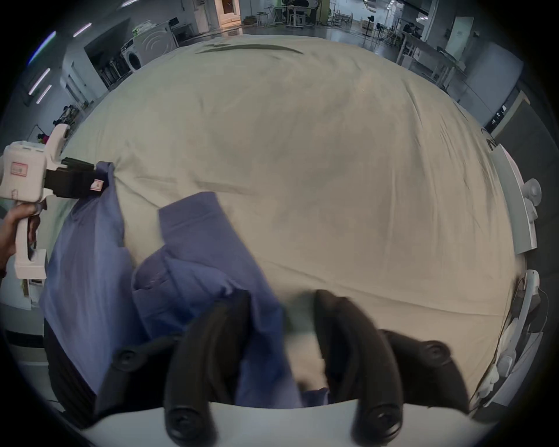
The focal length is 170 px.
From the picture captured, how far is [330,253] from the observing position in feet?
0.368

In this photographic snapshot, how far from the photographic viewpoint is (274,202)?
0.407ft

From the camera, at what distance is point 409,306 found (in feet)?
0.318

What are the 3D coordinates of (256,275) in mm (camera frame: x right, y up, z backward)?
(-17, -37, -112)

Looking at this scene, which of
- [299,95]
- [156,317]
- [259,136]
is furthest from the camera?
[299,95]

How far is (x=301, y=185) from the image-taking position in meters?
0.128

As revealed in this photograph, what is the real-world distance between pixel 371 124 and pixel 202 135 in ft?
0.636

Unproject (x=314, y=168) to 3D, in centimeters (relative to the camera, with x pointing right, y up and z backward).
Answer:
(3.0, 4.6, -13.3)

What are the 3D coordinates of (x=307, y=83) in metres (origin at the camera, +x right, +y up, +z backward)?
(0.041, 0.203, -0.182)

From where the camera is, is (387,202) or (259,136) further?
(259,136)

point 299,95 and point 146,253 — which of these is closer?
point 146,253

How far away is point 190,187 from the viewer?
130 mm

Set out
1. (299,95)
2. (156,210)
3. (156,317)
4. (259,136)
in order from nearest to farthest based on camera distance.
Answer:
(156,317) < (156,210) < (259,136) < (299,95)

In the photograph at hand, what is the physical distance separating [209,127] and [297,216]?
0.458 ft

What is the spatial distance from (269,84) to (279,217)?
0.204 meters

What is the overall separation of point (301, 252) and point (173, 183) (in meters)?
0.129

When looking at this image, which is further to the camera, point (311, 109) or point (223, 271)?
point (311, 109)

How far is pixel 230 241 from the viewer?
0.398 feet

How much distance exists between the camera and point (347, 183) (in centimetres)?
12.9

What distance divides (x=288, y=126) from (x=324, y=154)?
0.162 feet

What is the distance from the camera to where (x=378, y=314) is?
9.7 cm

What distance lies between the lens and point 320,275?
10.8cm

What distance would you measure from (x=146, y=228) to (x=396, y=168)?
0.813ft
